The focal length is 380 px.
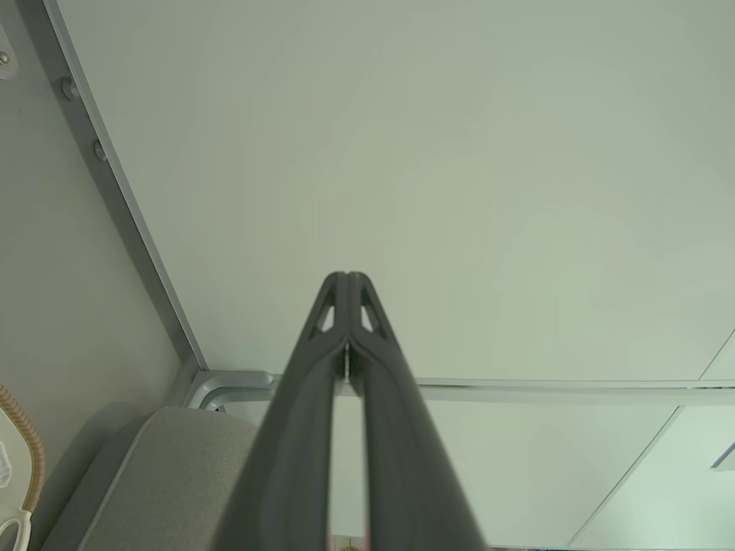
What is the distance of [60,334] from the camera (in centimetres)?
55.2

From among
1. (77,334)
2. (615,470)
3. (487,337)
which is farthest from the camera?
(615,470)

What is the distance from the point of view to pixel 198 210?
628 mm

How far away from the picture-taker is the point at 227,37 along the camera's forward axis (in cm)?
46.5

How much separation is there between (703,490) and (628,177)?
1.169 metres

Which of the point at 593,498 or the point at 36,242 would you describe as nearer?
the point at 36,242

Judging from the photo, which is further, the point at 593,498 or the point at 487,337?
the point at 593,498

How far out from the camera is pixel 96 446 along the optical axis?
2.065 feet

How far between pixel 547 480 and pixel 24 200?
1.385 m

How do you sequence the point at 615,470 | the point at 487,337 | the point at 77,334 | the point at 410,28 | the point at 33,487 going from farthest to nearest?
the point at 615,470 > the point at 487,337 > the point at 77,334 > the point at 410,28 > the point at 33,487

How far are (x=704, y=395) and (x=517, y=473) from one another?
0.499m

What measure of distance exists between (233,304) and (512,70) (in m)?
0.633

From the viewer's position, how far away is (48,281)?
0.530 meters

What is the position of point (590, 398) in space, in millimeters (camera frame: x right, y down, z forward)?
(508, 279, 891)

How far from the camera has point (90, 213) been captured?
61.2 cm

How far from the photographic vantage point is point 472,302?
29.33 inches

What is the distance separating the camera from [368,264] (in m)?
0.692

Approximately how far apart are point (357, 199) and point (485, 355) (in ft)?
1.516

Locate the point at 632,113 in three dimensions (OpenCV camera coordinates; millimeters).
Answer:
(357, -219, 514)

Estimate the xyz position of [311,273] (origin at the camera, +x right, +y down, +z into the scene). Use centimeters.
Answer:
(-10.4, -0.5, 70.8)

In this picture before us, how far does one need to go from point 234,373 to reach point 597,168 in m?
0.846

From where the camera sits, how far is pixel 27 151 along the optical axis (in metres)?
0.485

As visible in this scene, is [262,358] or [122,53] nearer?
[122,53]
